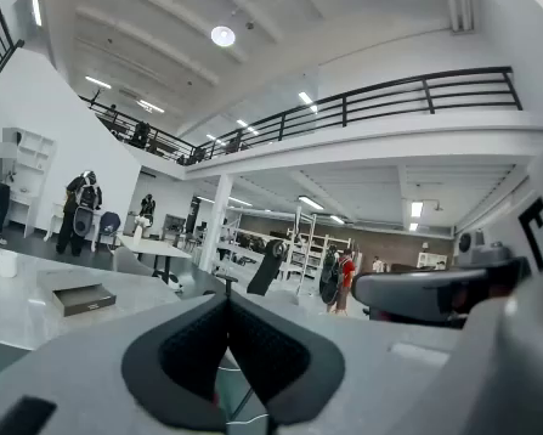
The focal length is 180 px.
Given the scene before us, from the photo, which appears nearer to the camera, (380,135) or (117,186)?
(380,135)

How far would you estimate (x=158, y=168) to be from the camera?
16.097 feet

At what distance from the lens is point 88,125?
2225 mm

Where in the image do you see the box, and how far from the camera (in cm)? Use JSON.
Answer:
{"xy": [81, 298], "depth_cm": 42.7}

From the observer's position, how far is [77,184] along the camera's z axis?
178.5cm

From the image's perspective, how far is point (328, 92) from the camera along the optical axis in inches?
130.81

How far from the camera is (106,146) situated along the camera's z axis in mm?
2643

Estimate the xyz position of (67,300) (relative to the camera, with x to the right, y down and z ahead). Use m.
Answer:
(-0.688, 0.322, 0.368)

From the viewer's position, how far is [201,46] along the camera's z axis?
4067mm

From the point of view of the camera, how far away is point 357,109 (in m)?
2.827

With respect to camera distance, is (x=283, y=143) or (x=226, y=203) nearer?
(x=283, y=143)

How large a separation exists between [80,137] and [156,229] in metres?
4.388

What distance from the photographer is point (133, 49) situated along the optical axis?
3.441 meters

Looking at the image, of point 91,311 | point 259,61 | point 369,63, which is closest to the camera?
point 91,311

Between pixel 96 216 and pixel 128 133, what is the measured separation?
135.22 inches

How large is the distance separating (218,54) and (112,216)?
580.3cm

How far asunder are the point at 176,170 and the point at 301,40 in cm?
540.8

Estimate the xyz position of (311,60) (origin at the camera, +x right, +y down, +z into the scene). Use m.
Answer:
(1.141, -3.646, 3.549)
